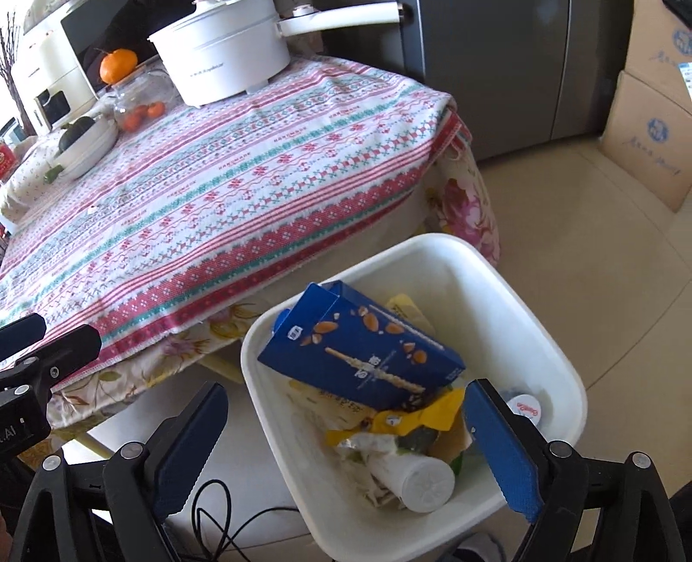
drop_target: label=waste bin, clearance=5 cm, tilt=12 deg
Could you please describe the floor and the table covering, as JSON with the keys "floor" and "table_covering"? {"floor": "beige tiles", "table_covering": "patterned cloth"}
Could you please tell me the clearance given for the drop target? 5 cm
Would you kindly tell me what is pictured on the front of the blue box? Almonds and a nut-coated stick
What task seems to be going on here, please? Putting trash in a bin, or picking it out
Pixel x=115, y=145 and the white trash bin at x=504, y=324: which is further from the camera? pixel x=115, y=145
